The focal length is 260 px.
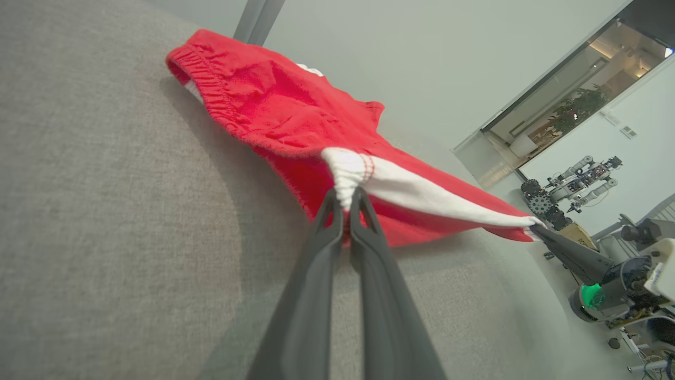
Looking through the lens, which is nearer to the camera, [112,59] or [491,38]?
[112,59]

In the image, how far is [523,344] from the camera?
0.261m

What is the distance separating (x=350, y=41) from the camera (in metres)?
0.639

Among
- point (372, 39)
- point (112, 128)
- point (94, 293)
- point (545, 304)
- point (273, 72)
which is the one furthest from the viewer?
point (372, 39)

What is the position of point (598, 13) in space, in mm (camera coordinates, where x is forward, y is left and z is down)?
(704, -774, -500)

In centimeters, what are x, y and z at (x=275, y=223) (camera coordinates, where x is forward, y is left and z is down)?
(15.8, 3.8, 2.6)

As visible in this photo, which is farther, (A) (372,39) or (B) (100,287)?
(A) (372,39)

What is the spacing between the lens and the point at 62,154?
10.8cm

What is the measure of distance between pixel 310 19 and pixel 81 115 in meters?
0.571

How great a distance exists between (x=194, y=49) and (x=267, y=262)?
0.143 metres

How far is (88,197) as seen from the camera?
0.347 feet

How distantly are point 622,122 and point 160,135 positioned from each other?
370.7 centimetres

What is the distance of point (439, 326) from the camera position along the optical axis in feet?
0.640

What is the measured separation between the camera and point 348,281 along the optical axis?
0.542ft

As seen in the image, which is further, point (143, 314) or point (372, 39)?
point (372, 39)

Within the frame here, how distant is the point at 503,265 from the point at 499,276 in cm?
3.7

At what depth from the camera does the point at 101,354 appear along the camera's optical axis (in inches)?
3.23

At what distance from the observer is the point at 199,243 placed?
4.87 inches

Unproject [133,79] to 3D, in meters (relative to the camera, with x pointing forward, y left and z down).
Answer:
(0.157, 0.130, -0.065)

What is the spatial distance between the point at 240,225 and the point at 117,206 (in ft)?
0.184

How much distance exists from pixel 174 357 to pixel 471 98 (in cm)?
100.2

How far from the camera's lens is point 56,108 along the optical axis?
0.118 meters

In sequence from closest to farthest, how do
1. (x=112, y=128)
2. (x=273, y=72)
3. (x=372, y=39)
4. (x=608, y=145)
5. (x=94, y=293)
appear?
(x=94, y=293) → (x=112, y=128) → (x=273, y=72) → (x=372, y=39) → (x=608, y=145)
